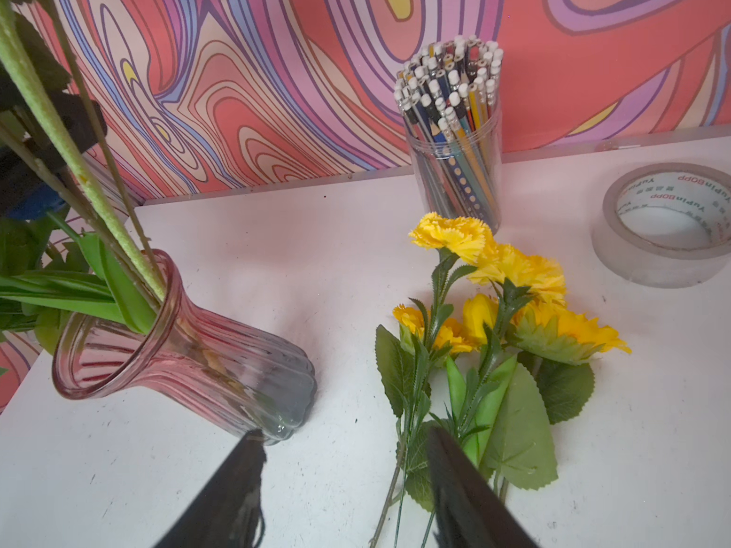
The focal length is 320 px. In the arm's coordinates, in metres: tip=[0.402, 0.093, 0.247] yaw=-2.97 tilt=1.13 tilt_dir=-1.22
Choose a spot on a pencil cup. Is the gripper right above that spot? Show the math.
Pencil cup: at (454, 165)
Going straight down, the gripper lands at: (442, 492)
Offset right in the image ≈ 0.063 m
Offset up in the image ≈ 0.229 m
Image right, in the arm's axes = (cos(yaw), sin(yaw)) = (cos(-2.97), sin(-2.97)) = (-0.985, -0.171)
Image up, in the arm's axes = (-sin(yaw), cos(yaw)) = (0.171, -0.985)
Move = offset right · image right + offset up · image up = 0.063 · (-0.985, -0.171) + 0.229 · (0.171, -0.985) = (-0.023, -0.236) m
New position = tip + move = (0.402, 0.093) + (-0.023, -0.236) = (0.379, -0.143) m
Distance to move = √((-0.023)² + (-0.236)²) = 0.237 m
Lined up (within 0.02 m)? 0.237 ≥ 0.02, so no
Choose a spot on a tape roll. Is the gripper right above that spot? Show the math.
Tape roll: at (668, 192)
Going straight down, the gripper lands at: (442, 492)
Offset right in the image ≈ 0.254 m
Offset up in the image ≈ 0.222 m
Image right, in the arm's axes = (cos(yaw), sin(yaw)) = (cos(-2.97), sin(-2.97)) = (-0.985, -0.171)
Image up, in the arm's axes = (-sin(yaw), cos(yaw)) = (0.171, -0.985)
Move = offset right · image right + offset up · image up = 0.254 · (-0.985, -0.171) + 0.222 · (0.171, -0.985) = (-0.212, -0.262) m
New position = tip + move = (0.402, 0.093) + (-0.212, -0.262) = (0.190, -0.169) m
Distance to move = √((-0.212)² + (-0.262)²) = 0.337 m
Lined up (within 0.02 m)? 0.337 ≥ 0.02, so no
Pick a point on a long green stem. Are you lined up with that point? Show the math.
Long green stem: at (7, 46)
Going straight down, the gripper lands at: (442, 492)
Offset right in the image ≈ -0.098 m
Offset up in the image ≈ 0.110 m
Image right, in the arm's axes = (cos(yaw), sin(yaw)) = (cos(-2.97), sin(-2.97)) = (-0.985, -0.171)
Image up, in the arm's axes = (-sin(yaw), cos(yaw)) = (0.171, -0.985)
Move = offset right · image right + offset up · image up = -0.098 · (-0.985, -0.171) + 0.110 · (0.171, -0.985) = (0.115, -0.092) m
New position = tip + move = (0.402, 0.093) + (0.115, -0.092) = (0.517, 0.001) m
Distance to move = √(0.115² + (-0.092)²) = 0.147 m
Lined up (within 0.02 m)? 0.147 ≥ 0.02, so no
